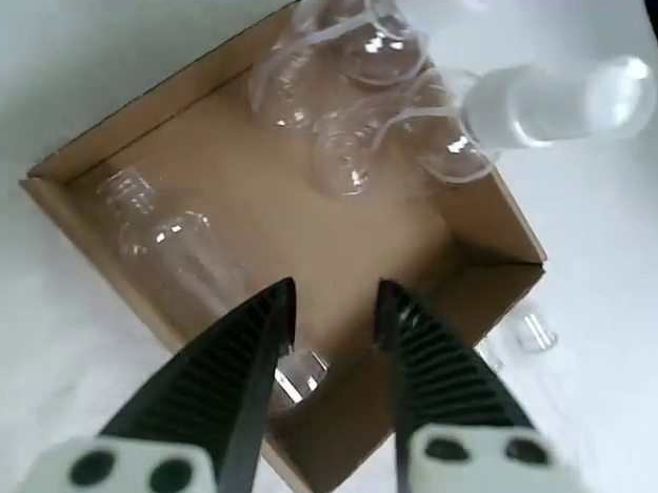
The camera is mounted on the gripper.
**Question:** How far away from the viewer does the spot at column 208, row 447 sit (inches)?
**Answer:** Around 3.2 inches.

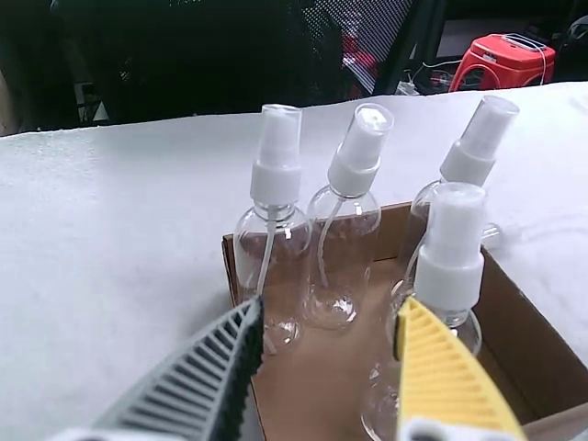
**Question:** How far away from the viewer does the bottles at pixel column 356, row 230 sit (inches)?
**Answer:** Around 9.0 inches.

